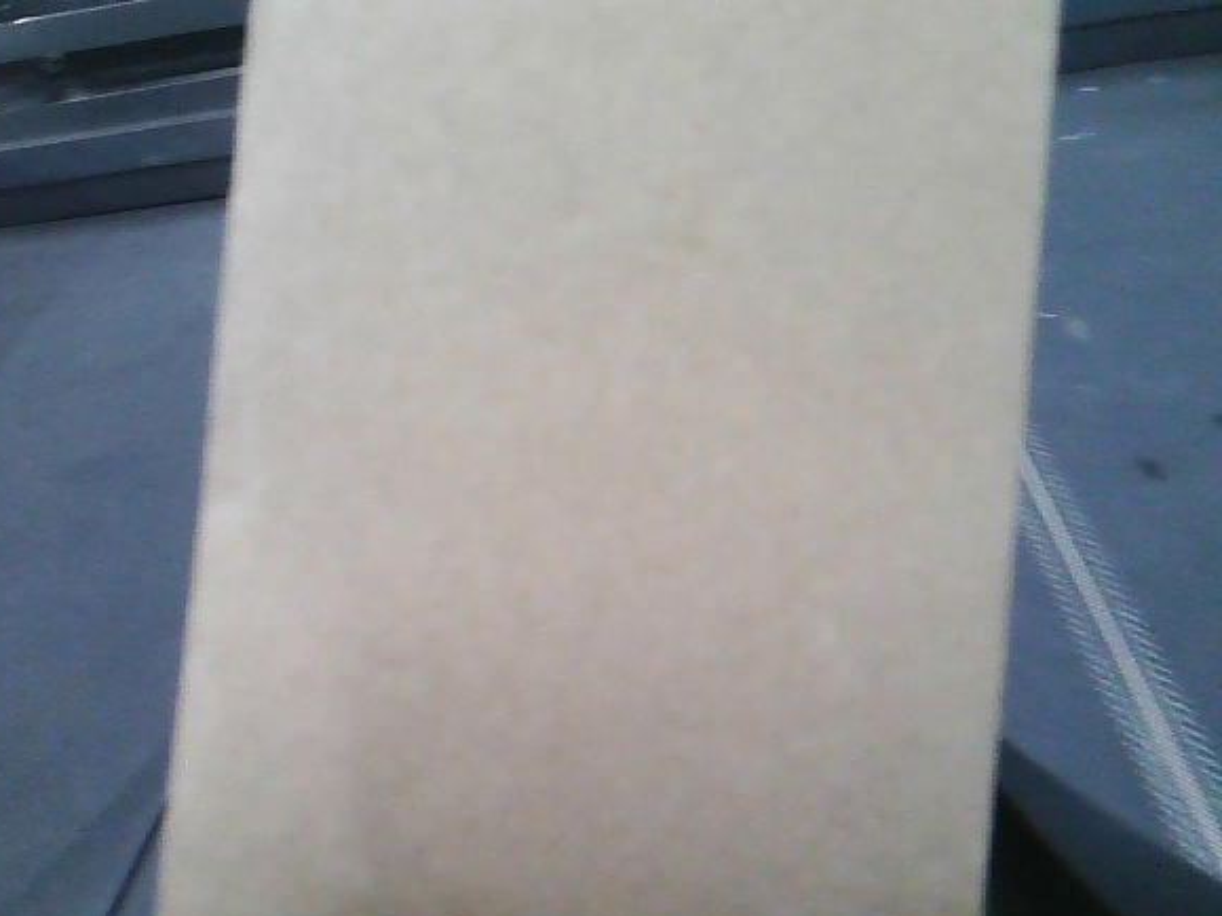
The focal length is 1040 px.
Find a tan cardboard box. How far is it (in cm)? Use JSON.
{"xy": [611, 509], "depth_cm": 7.3}
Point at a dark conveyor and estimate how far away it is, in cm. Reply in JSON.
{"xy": [20, 526], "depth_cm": 64.6}
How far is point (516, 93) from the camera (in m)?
0.075
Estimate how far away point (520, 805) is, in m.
0.072
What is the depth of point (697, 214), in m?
0.073
